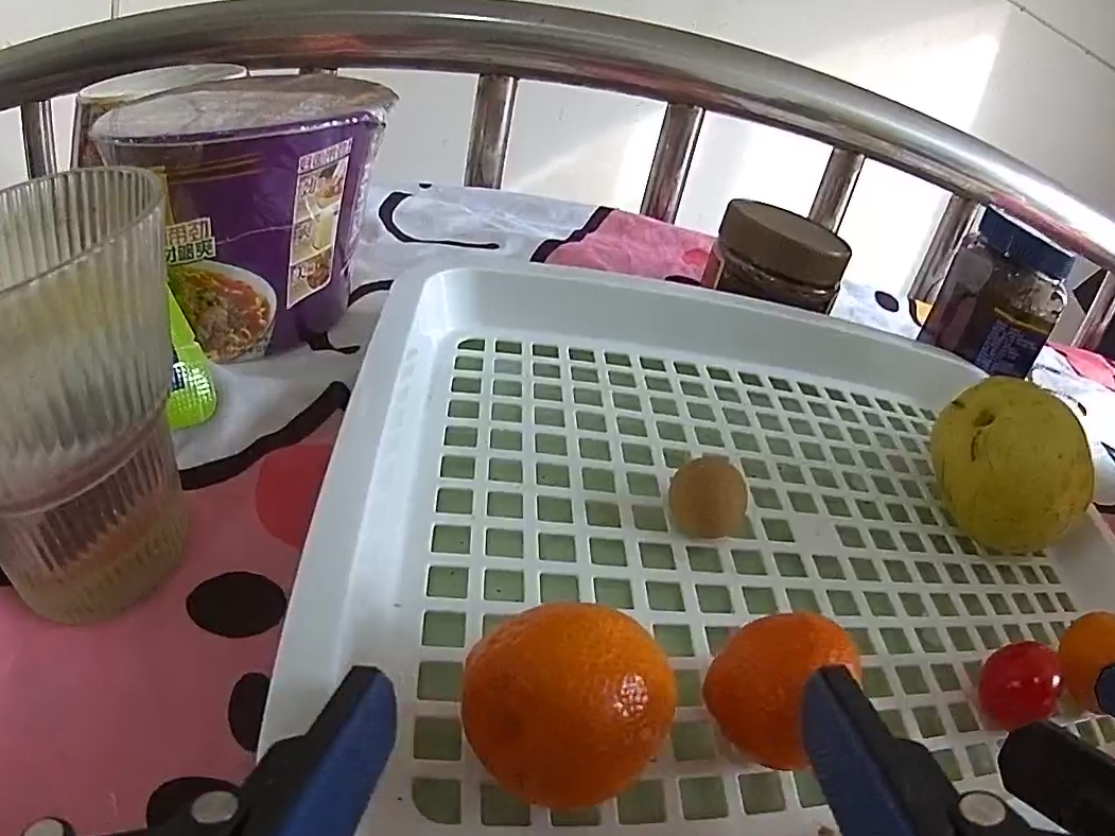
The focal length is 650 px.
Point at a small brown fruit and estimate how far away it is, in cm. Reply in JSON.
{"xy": [708, 495], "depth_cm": 19.6}
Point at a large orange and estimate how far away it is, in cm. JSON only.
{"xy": [570, 702], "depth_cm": 11.4}
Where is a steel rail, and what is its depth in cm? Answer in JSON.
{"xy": [501, 37], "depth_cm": 36.2}
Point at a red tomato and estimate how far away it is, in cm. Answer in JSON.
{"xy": [1021, 681], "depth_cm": 15.9}
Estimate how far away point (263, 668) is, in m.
0.15
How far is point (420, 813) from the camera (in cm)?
12.8
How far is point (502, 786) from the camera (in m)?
0.12
